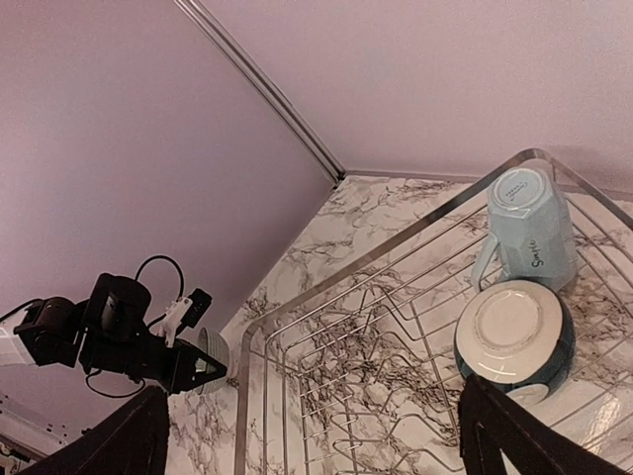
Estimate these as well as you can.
- What move, in centimetres along the camera axes (x right, y down, z forward), would bring the gripper's fingertips exactly to the mug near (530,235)?
= 17.6, -5.2, 13.8
